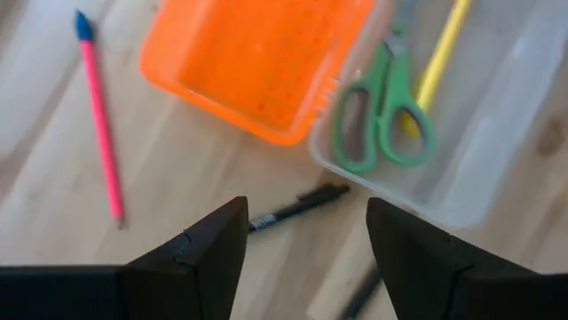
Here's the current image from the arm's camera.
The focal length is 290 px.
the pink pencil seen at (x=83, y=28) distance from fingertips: 25.4 centimetres
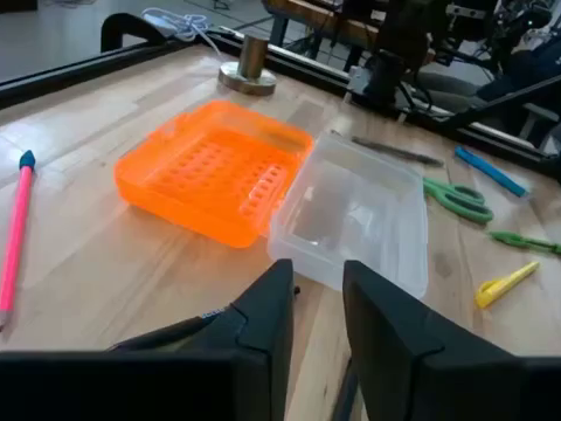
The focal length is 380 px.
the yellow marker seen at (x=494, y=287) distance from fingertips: 31.8 centimetres
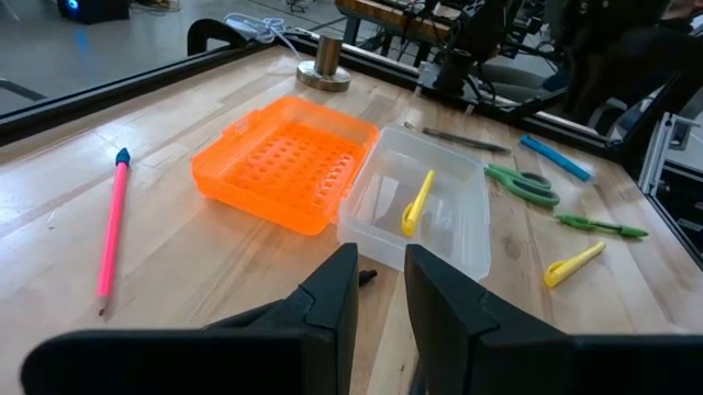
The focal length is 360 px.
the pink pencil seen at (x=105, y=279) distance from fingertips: 21.2 centimetres
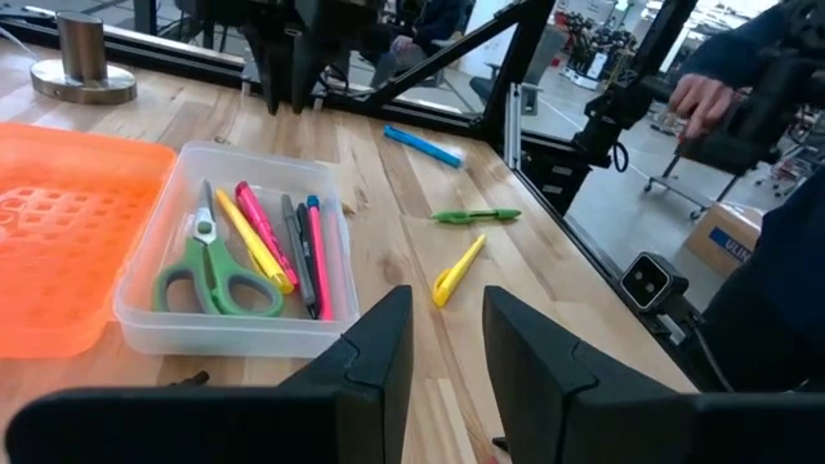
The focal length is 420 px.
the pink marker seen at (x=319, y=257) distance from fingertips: 24.3 centimetres
